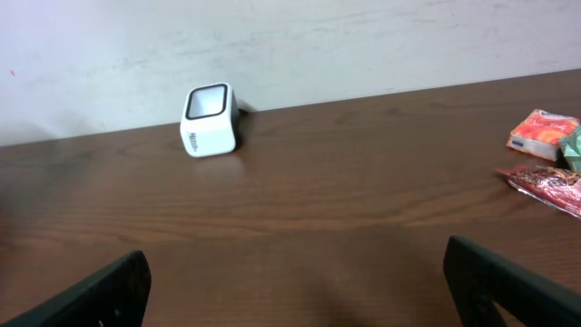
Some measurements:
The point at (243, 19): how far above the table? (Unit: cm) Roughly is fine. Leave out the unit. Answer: 18
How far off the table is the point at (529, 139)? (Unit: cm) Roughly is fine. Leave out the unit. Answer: 2
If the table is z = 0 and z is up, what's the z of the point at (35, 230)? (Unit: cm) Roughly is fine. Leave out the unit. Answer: 0
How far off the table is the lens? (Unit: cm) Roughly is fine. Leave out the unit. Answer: 25
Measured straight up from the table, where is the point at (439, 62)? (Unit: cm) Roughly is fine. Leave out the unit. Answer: 5
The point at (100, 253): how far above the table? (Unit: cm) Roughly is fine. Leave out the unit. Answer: 0
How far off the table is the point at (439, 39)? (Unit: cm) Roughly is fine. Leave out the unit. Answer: 9
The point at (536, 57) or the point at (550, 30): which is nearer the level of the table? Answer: point at (536, 57)
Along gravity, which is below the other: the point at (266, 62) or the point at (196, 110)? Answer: point at (196, 110)
